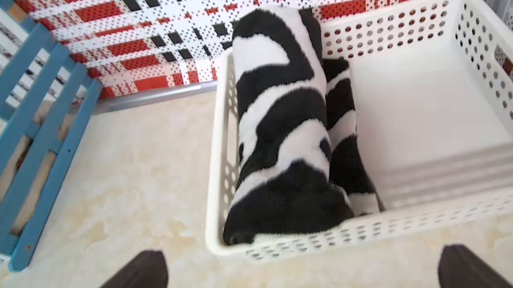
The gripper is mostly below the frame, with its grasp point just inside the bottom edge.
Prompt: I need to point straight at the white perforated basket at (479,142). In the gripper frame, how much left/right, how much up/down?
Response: 21.6cm to the right / 10.6cm down

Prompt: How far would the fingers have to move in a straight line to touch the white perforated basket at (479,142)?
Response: 33.8cm

